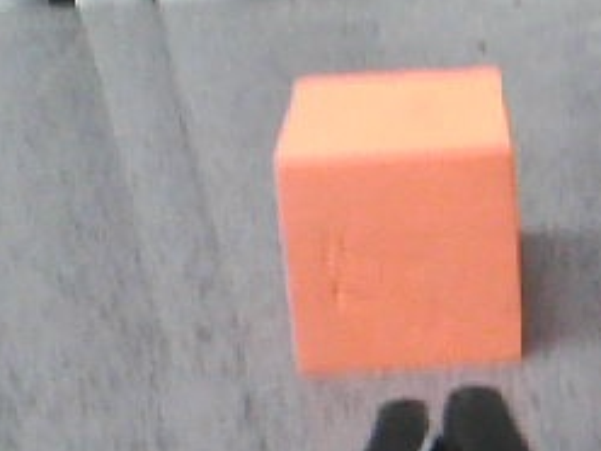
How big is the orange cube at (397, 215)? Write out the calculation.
True size ≈ 8.4 cm
Edge pixels: (389, 74), (407, 366)
Size in pixels = sqrt((407 - 389)^2 + (366 - 74)^2) = 293 px
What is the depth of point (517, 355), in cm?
31.7
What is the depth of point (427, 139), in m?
0.303
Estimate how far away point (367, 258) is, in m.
0.304
